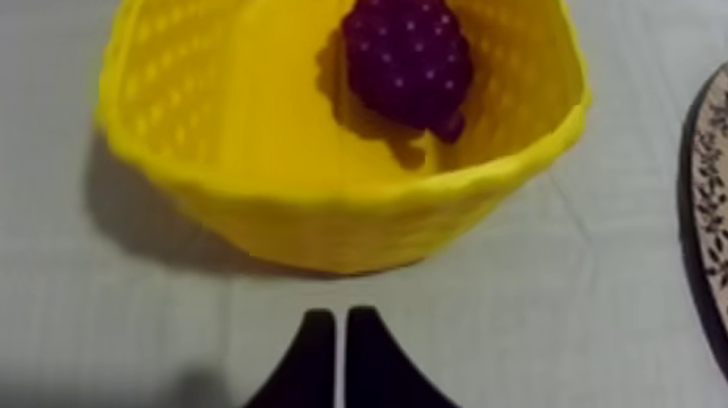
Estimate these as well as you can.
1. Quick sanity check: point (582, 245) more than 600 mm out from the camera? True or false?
False
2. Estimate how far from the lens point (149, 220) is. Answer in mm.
316
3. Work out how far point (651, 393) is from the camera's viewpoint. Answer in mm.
281
